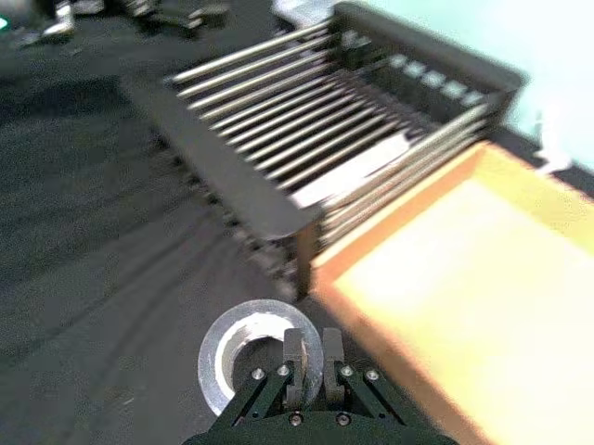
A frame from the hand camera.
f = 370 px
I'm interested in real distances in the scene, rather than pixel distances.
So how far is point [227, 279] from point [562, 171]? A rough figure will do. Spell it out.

thirteen inches

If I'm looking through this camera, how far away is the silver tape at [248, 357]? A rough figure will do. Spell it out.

nine inches

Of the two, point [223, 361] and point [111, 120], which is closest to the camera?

point [223, 361]

